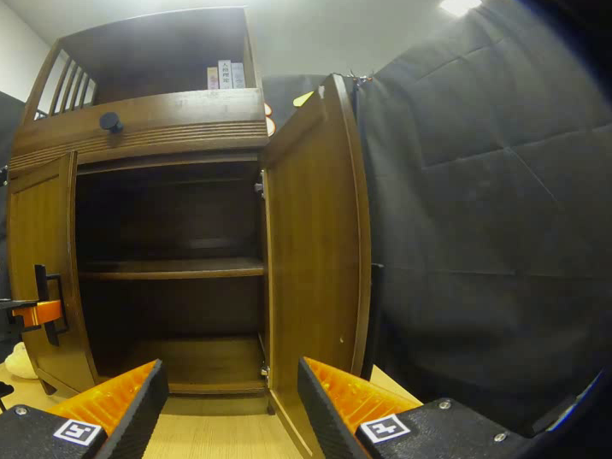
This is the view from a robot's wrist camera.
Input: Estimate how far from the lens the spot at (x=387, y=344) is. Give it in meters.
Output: 0.958 m
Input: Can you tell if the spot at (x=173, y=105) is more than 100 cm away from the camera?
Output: Nope
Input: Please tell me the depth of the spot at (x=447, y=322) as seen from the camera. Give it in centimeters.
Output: 74.3 cm
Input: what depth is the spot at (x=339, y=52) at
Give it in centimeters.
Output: 137.1 cm
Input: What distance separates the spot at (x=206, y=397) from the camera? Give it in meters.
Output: 0.545 m
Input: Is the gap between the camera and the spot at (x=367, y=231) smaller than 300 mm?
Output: Yep
